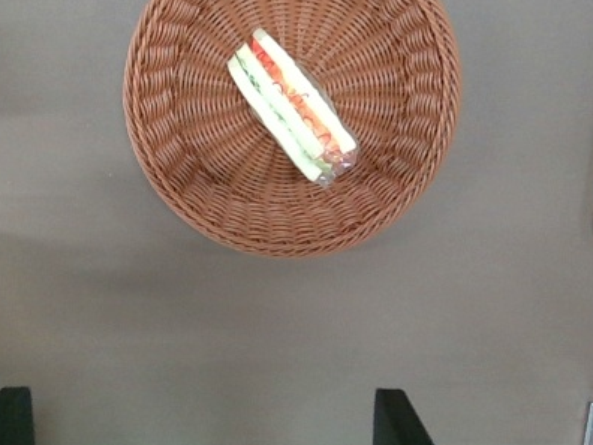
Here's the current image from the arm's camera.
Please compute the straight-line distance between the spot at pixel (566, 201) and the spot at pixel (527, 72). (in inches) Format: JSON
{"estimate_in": 5.5}

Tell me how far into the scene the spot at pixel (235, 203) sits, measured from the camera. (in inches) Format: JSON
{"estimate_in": 22.3}

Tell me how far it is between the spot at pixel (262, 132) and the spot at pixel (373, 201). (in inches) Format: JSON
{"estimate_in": 4.9}

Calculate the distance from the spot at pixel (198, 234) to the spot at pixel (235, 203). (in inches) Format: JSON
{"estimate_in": 2.4}

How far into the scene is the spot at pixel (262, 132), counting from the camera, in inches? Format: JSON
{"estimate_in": 21.9}

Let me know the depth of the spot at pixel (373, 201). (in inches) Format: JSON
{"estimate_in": 22.0}

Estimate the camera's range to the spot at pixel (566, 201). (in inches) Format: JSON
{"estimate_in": 24.1}

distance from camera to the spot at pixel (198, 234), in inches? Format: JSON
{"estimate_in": 23.5}

